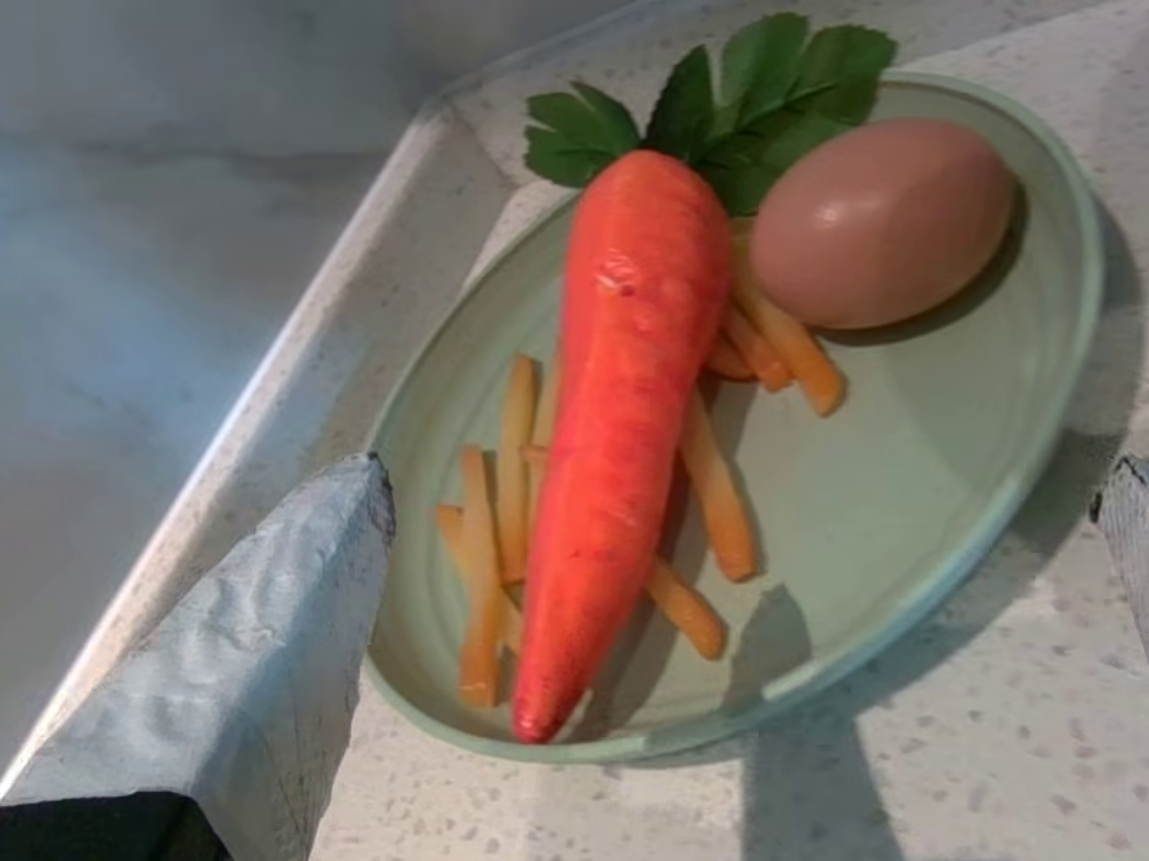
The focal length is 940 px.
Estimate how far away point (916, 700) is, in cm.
17.6
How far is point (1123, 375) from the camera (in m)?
0.192
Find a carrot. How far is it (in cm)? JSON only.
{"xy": [650, 232], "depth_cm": 22.1}
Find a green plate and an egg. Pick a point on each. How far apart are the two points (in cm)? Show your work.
Green plate: at (887, 487), depth ≈ 20.1 cm
Egg: at (887, 210), depth ≈ 19.9 cm
Gap across the image ≈ 5.9 cm
Depth gap = 20.1 − 19.9 = 0.2 cm
Distance = √(gap across the image² + depth gap²) = √(5.9² + 0.2²) = 5.9 cm
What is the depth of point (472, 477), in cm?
27.4
